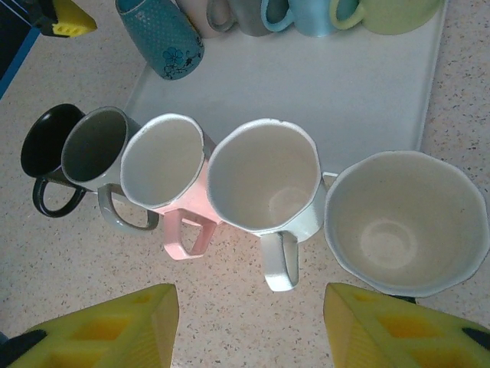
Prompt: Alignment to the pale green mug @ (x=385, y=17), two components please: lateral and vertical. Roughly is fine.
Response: right by 14 centimeters; up by 9 centimeters

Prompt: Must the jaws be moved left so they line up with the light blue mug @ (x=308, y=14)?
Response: no

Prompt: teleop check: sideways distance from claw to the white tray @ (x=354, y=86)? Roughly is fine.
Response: right by 12 centimeters

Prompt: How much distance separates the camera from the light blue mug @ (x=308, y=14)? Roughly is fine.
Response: 34 centimeters

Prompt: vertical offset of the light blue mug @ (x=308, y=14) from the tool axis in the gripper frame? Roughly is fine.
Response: up by 10 centimeters

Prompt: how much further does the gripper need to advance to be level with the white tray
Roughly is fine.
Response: 27 centimeters

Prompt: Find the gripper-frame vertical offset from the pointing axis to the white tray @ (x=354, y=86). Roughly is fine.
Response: up by 3 centimeters

